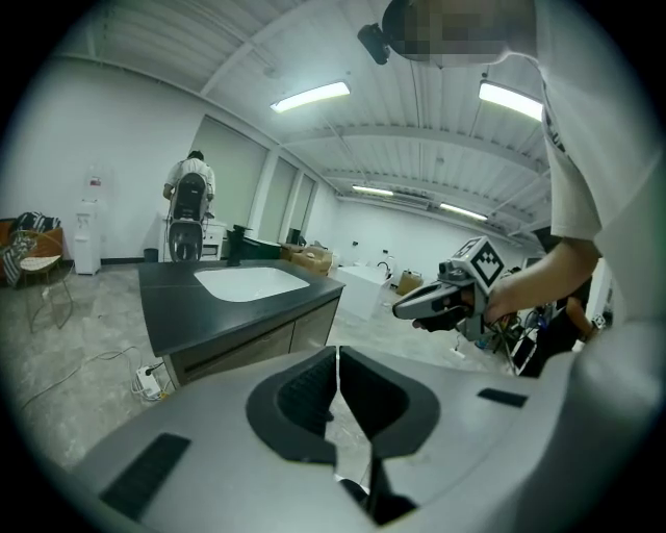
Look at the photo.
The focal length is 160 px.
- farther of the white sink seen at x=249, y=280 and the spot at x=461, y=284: The white sink seen at x=249, y=280.
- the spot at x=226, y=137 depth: 2.1 meters.
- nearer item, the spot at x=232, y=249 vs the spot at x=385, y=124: The spot at x=232, y=249.
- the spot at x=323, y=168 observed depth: 4.1 meters.
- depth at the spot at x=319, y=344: 0.9 meters.
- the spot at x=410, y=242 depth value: 4.5 meters.
